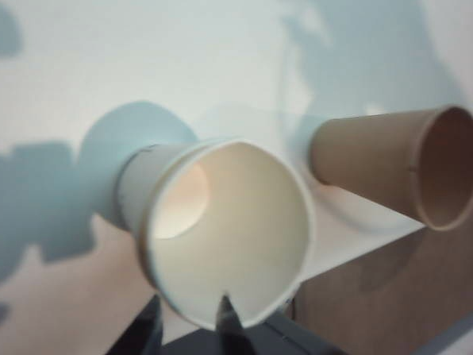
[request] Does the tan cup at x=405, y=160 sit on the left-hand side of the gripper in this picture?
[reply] No.
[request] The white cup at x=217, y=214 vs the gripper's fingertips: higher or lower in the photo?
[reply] Higher.
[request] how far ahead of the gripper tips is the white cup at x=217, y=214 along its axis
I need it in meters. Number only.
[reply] 0.125
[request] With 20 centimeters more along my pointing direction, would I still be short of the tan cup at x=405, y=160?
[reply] No.
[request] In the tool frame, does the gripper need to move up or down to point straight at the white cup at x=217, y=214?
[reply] down
